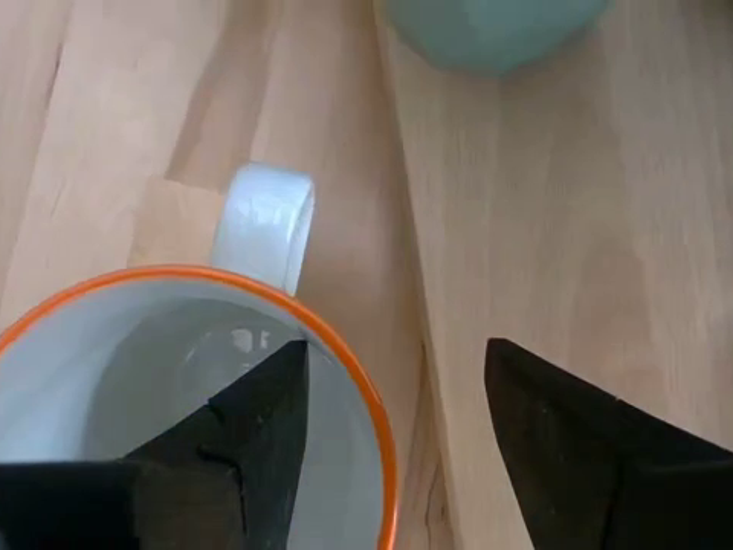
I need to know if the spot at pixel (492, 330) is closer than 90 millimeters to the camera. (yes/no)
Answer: no
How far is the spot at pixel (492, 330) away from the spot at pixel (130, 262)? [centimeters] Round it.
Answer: Roughly 14 centimeters.
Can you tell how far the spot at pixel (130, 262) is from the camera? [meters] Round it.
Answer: Estimated at 0.19 meters.
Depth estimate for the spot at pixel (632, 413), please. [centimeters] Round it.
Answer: 7 centimeters, roughly.
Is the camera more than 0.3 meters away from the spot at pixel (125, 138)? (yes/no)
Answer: no
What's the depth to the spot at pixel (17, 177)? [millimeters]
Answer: Roughly 191 millimeters.
